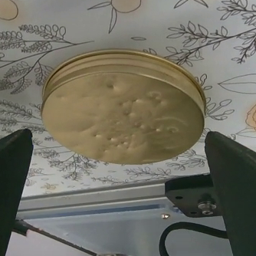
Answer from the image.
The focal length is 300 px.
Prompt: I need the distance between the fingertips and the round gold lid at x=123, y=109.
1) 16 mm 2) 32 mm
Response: 1

